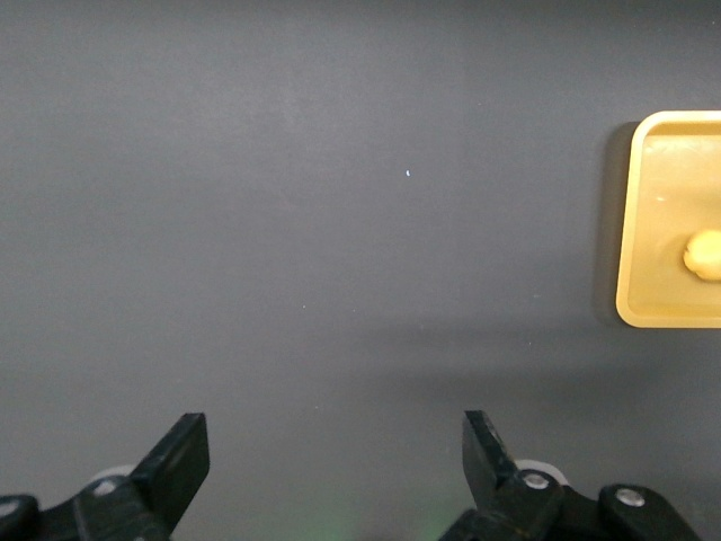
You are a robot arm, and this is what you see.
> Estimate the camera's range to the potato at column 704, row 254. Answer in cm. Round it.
55 cm.
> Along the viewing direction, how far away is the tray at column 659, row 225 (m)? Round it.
0.55 m.
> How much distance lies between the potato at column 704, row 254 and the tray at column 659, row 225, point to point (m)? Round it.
0.07 m.
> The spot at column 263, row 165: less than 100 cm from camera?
Yes.
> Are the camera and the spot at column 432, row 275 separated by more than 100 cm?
No.
